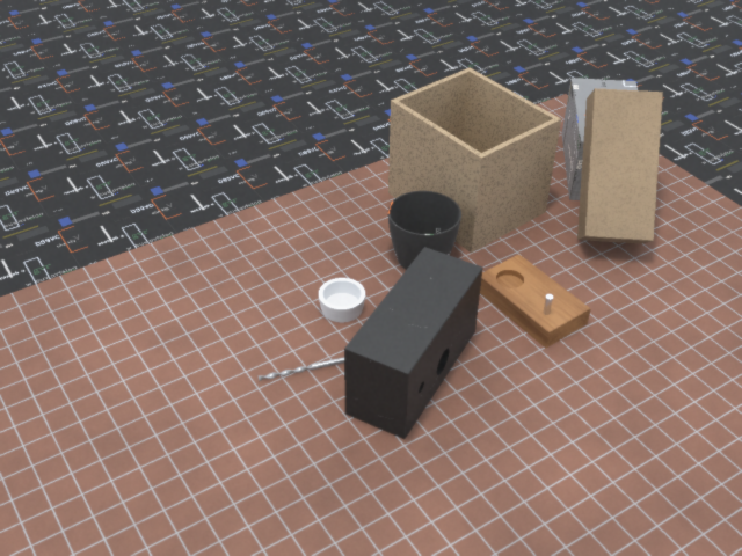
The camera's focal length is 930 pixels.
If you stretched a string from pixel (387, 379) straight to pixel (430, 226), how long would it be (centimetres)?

18.5 centimetres.

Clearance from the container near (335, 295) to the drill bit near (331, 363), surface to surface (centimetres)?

3.2 centimetres.

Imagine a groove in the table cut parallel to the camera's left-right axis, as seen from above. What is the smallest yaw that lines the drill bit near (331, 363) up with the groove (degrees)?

17°.

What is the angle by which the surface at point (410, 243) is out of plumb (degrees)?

7°.

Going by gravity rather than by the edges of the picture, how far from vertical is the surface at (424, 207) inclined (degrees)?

8°.

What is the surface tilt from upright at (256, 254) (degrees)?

90°.

